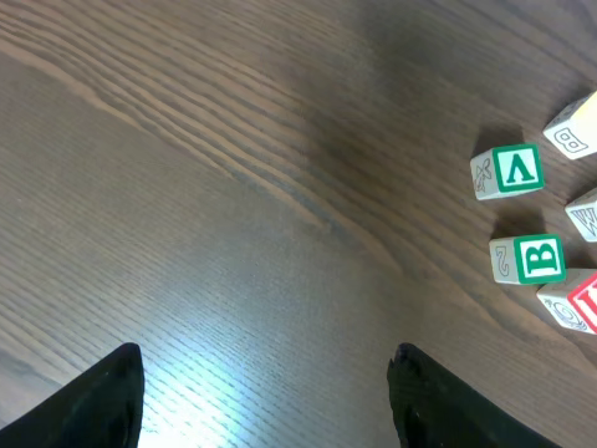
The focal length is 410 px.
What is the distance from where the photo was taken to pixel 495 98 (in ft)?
1.014

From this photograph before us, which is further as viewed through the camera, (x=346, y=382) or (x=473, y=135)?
(x=473, y=135)

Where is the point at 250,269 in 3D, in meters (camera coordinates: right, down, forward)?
(-0.035, 0.033, 0.288)

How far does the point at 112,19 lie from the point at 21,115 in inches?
4.01

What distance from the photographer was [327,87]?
0.304 meters

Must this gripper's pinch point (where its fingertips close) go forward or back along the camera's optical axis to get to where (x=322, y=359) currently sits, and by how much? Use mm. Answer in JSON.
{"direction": "forward", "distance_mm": 190}

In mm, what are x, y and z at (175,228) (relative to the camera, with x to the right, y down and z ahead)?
(-89, 3, 288)

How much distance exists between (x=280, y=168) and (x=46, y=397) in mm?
236

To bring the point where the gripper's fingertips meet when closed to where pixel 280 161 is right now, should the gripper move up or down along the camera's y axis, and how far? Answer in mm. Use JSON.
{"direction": "up", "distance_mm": 80}

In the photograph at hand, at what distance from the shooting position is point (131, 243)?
28.5 cm

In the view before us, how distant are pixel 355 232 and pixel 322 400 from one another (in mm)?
120

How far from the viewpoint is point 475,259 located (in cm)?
29.7

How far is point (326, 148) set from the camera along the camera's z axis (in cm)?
29.9

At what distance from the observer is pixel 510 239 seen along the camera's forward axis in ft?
0.893

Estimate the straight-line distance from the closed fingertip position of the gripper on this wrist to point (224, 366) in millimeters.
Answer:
202

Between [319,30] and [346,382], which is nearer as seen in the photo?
[346,382]

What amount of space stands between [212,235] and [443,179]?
0.172 metres

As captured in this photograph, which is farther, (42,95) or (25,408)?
(42,95)

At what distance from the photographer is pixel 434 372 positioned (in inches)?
3.12

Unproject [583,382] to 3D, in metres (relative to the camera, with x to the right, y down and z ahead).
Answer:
(0.195, 0.109, 0.293)

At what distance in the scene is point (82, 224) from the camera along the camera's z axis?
284 mm

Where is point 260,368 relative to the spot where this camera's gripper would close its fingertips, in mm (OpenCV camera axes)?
(-18, 68, 188)

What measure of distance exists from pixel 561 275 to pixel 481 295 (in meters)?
0.049

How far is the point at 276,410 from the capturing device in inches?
11.04

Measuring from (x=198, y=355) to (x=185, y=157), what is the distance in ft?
0.470
